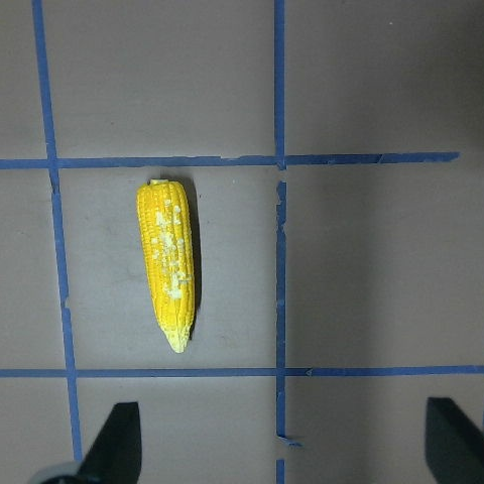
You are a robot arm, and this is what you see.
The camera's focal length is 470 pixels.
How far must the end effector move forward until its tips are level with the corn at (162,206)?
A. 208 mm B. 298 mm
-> B.
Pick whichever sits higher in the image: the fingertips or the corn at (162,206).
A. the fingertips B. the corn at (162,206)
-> B.
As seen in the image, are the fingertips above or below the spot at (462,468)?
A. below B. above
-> B.
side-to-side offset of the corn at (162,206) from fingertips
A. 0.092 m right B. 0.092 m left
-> B.
